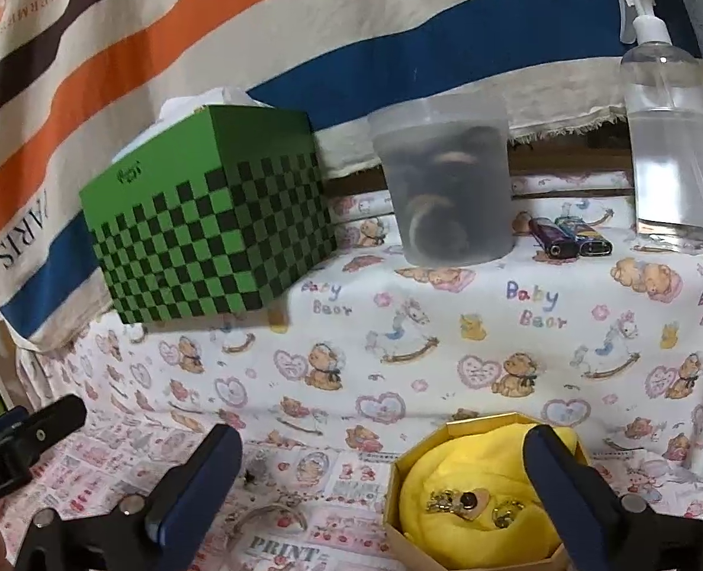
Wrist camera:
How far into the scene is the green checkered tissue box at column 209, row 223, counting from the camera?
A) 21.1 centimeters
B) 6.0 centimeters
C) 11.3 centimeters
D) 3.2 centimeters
A
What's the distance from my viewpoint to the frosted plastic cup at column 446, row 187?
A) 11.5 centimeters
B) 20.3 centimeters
B
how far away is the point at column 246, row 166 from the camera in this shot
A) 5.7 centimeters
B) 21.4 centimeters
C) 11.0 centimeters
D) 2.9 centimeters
B
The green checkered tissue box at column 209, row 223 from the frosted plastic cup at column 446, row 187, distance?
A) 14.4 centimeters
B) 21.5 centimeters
A
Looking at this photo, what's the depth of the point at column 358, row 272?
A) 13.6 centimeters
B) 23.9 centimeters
B
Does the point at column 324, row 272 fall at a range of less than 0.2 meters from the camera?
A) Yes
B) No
B
